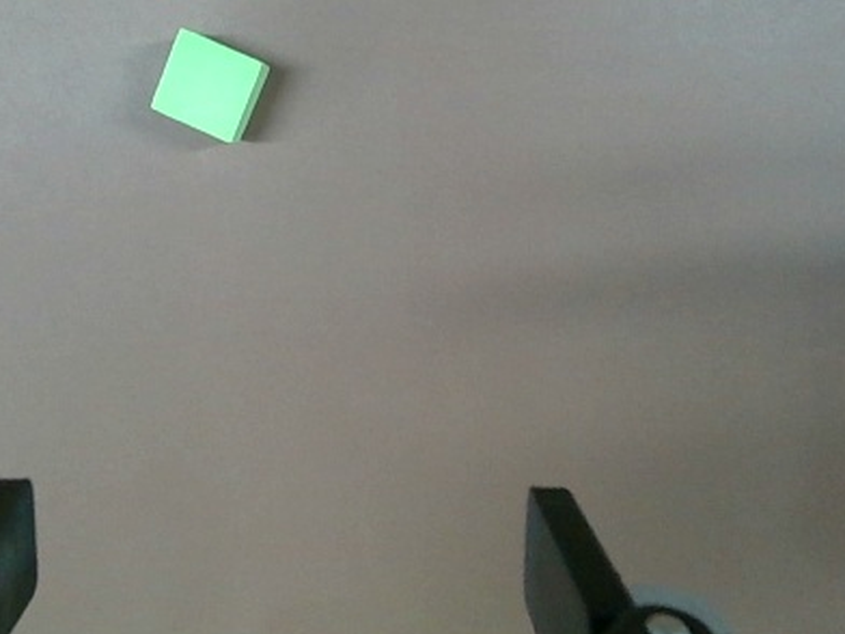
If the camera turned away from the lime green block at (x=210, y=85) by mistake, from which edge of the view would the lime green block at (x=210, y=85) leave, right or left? left
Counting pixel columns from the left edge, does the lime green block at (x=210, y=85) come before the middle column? yes
